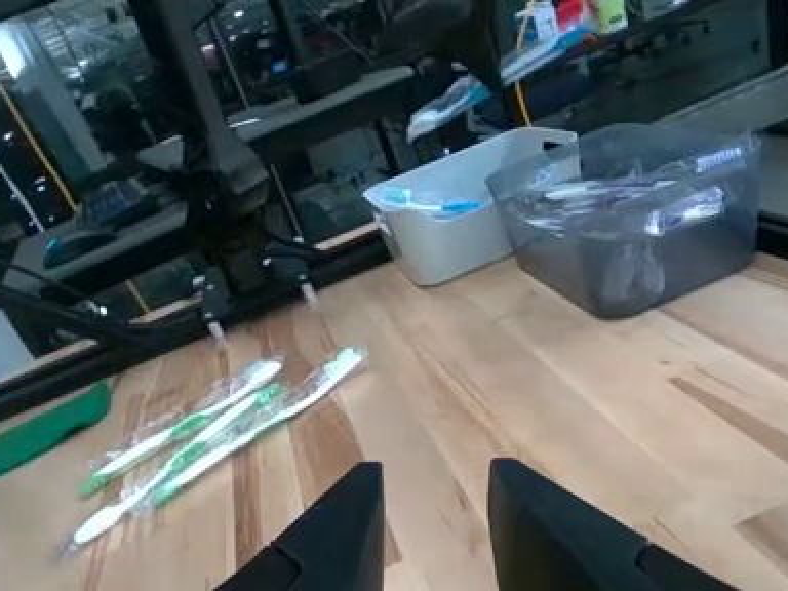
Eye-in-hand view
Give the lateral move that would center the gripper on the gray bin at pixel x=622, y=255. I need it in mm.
148 to the right
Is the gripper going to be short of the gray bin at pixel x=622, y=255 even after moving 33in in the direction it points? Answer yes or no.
No
